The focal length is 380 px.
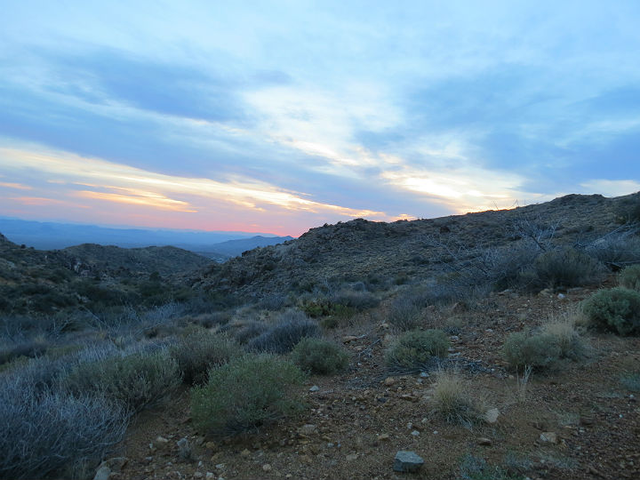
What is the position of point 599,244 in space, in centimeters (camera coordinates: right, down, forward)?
(666, 10, 907)

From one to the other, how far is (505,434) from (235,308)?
13.9 meters

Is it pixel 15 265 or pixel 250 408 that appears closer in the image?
pixel 250 408

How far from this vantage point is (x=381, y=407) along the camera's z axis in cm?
387

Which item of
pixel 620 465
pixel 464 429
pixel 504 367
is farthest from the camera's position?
pixel 504 367

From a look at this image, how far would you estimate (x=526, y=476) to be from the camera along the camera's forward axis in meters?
2.61

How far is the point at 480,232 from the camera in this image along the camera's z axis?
27312 mm

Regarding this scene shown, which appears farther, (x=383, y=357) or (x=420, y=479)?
(x=383, y=357)

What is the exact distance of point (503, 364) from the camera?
4664 mm

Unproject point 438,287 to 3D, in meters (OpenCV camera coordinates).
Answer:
(2.96, 1.19, 9.50)

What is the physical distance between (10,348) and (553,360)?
1068 cm

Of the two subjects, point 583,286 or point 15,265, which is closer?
point 583,286

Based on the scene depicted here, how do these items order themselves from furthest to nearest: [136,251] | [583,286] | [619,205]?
1. [136,251]
2. [619,205]
3. [583,286]

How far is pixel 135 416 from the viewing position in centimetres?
402

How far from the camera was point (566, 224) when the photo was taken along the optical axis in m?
23.2

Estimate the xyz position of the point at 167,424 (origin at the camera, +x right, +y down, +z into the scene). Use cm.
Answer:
(-158, 191, 393)

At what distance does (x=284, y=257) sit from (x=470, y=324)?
78.0 ft

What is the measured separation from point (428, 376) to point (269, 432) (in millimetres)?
2041

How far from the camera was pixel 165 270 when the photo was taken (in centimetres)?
4838

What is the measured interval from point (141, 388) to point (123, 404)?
0.74ft

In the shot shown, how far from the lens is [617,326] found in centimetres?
520

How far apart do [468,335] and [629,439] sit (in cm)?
307

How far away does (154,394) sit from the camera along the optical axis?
4.26m
